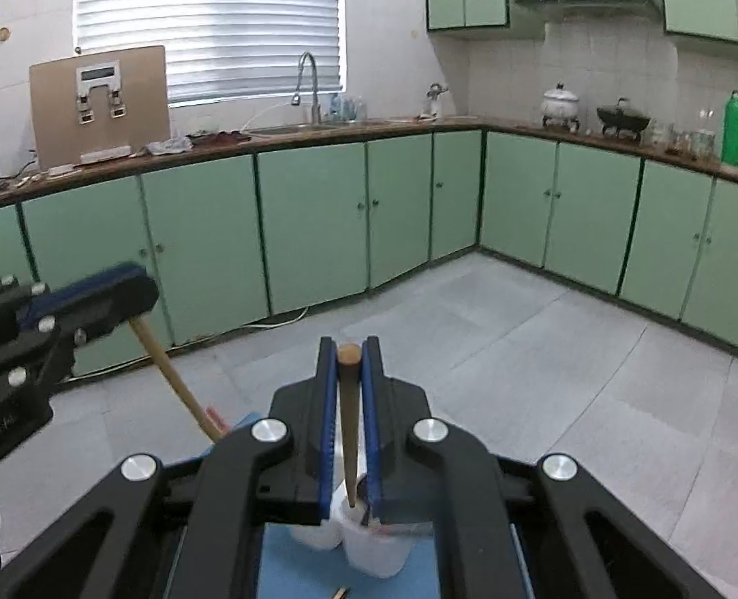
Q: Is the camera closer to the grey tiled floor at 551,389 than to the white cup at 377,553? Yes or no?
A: no
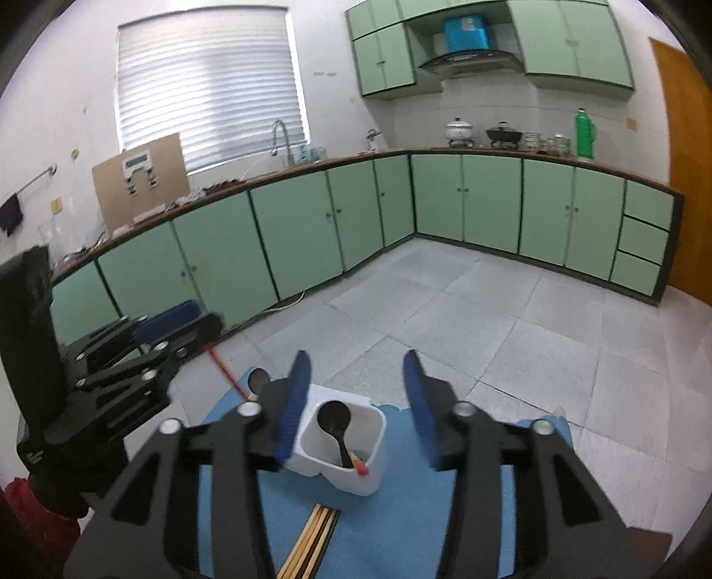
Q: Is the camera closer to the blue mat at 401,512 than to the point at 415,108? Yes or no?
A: yes
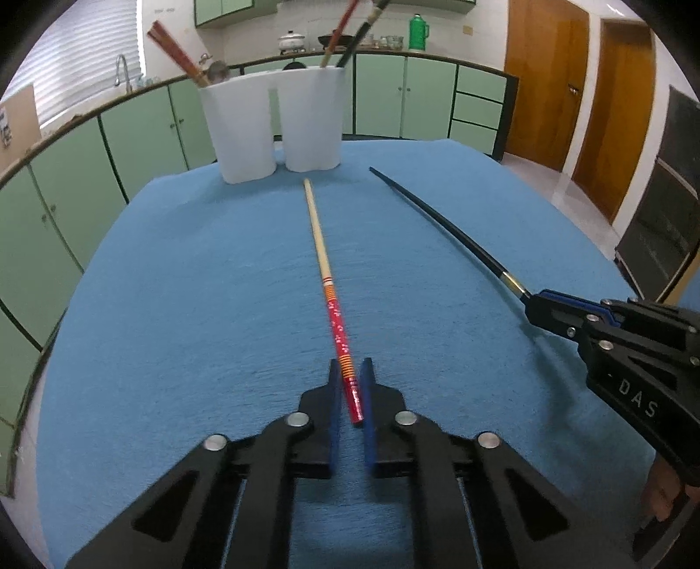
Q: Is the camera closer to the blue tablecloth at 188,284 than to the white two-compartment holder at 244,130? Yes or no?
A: yes
